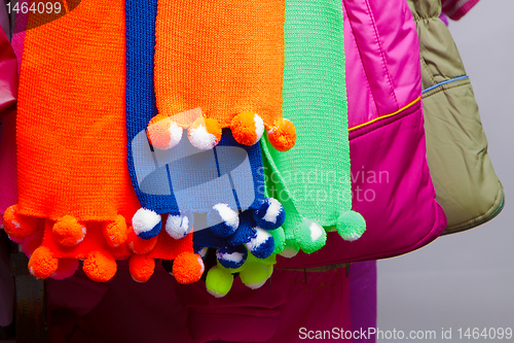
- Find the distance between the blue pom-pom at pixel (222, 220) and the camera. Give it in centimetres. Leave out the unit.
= 81.4
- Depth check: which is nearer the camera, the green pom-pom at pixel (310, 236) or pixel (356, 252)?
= green pom-pom at pixel (310, 236)
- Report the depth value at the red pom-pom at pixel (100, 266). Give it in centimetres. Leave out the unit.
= 81.6
